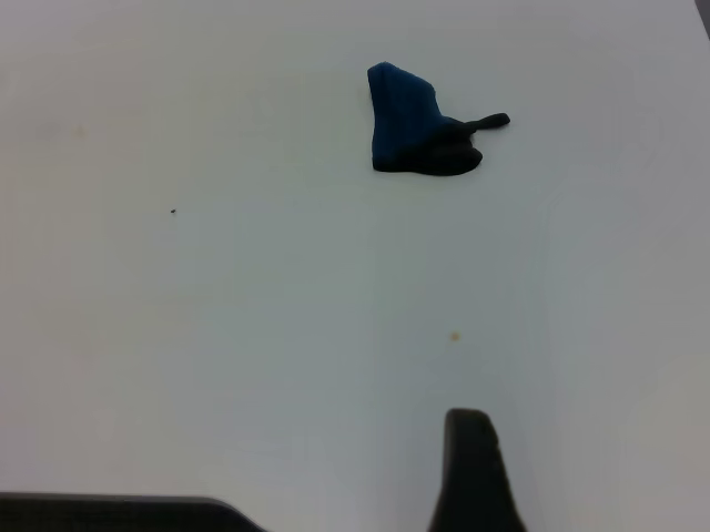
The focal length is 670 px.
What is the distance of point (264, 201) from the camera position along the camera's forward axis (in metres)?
0.591

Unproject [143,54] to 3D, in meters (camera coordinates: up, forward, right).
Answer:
(0.222, 0.696, -0.210)

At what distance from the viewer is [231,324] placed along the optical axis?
529mm

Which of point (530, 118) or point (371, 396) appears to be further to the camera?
point (530, 118)

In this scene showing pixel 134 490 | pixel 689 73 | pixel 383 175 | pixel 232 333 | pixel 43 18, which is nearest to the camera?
pixel 134 490

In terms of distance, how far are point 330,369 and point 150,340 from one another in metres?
0.142

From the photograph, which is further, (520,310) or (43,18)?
(43,18)

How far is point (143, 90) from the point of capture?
0.669m

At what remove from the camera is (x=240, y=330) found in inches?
20.68

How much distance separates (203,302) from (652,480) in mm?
350

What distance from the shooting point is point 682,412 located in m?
0.478

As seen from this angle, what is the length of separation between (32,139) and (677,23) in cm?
64.5

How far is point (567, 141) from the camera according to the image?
2.014 feet

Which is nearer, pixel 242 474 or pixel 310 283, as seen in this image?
pixel 242 474

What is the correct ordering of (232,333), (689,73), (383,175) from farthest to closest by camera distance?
(689,73) > (383,175) > (232,333)

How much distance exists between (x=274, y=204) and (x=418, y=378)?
20.2 cm

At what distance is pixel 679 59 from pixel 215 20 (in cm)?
47.1

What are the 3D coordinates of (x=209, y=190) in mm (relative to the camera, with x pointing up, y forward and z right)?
(73, 601, -124)

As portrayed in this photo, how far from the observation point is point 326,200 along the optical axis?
0.590 meters

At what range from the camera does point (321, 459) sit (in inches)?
18.50

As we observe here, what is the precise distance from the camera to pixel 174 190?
602 millimetres

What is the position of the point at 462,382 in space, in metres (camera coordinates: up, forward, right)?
(-0.082, 0.496, 0.083)

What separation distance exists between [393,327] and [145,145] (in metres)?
0.295
